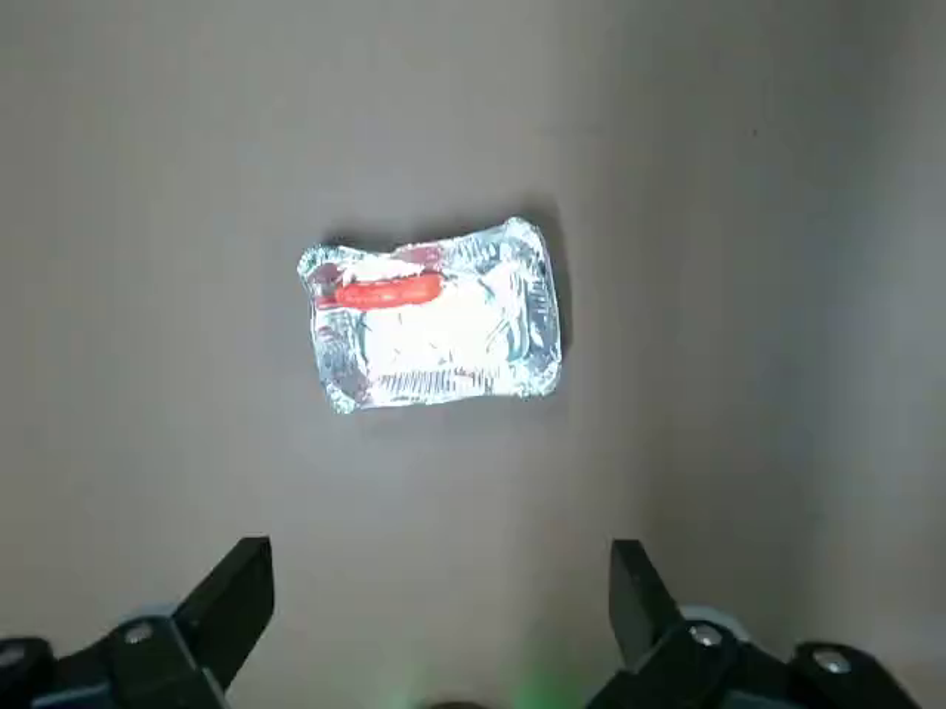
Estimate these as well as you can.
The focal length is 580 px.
Does the foil pan surpass 9 centimetres in width? Answer in JSON.
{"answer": true}
need distance the foil pan near (451,318) to the red-orange sausage near (416,288)
Use centimeters. Answer in JSON.
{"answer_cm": 4.2}
The foil pan — how long is it? Use centimeters. Answer in JSON.
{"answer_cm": 22.6}
